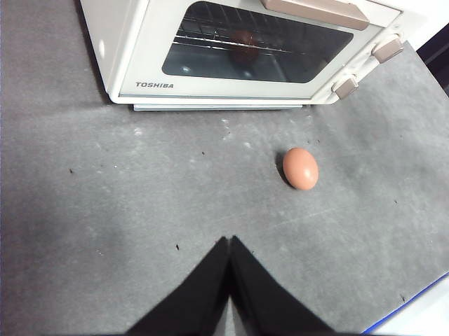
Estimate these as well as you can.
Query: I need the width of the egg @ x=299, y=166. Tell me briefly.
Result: The true width of the egg @ x=299, y=166 is 1.9 in.
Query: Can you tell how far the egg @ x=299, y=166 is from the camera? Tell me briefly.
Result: The range from the camera to the egg @ x=299, y=166 is 16.5 in.
